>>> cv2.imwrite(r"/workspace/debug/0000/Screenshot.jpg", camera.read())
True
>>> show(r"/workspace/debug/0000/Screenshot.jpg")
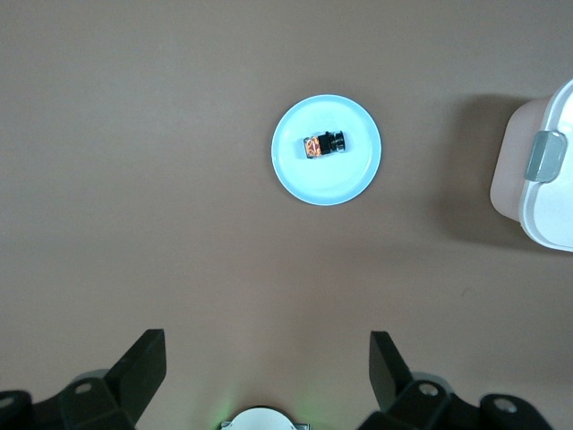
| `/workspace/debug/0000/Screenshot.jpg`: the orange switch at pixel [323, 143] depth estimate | 57.7 cm |
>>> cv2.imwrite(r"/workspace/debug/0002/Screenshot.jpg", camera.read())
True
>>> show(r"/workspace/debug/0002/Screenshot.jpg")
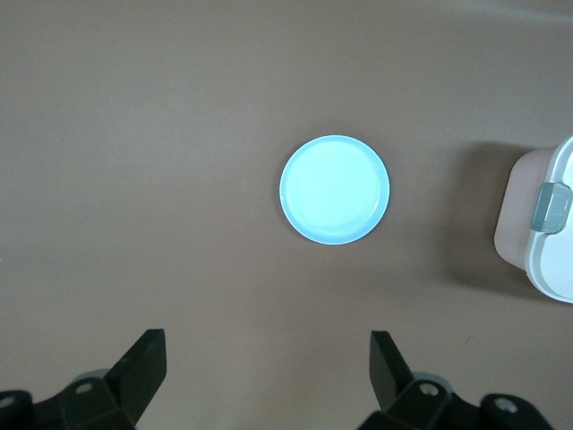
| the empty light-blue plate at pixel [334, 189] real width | 18.8 cm |
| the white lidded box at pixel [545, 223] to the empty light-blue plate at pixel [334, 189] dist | 30.5 cm |
